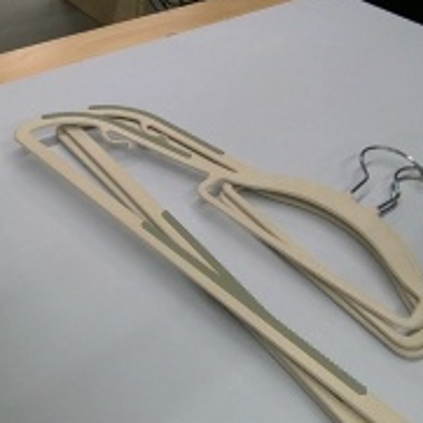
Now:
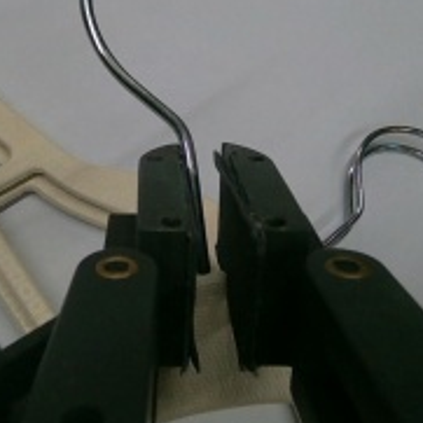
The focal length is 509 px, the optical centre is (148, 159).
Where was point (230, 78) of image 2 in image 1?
[327, 149]
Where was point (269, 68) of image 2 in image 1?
[346, 146]
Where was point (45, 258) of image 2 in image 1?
[260, 208]
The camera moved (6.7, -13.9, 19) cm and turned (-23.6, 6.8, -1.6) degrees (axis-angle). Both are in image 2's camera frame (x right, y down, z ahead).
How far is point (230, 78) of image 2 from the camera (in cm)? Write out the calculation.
Same point in image 1: (327, 149)
Lens distortion: small
Corrected for the turn = (327, 149) rotated by (23.6, -6.8, 1.6) degrees = (278, -66)
Parallax in y = -66 - 78 = -144 px
Pixels from centre = -66 - 159 = -225 px
Depth = (focal length * move down - pixels from centre * move ahead) / parallax = (509 * (-13.9) - (-225) * 19) / (-144) = (-7075.1 - (-4275)) / (-144) = -2800.1 / (-144) = 19.4 cm
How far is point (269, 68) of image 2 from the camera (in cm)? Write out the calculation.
Same point in image 1: (346, 146)
Lens distortion: small
Corrected for the turn = (346, 146) rotated by (23.6, -6.8, 1.6) degrees = (298, -69)
Parallax in y = -69 - 68 = -137 px
Pixels from centre = -69 - 159 = -228 px
Depth = (focal length * move down - pixels from centre * move ahead) / parallax = (509 * (-13.9) - (-228) * 19) / (-137) = (-7075.1 - (-4332)) / (-137) = -2743.1 / (-137) = 20.0 cm
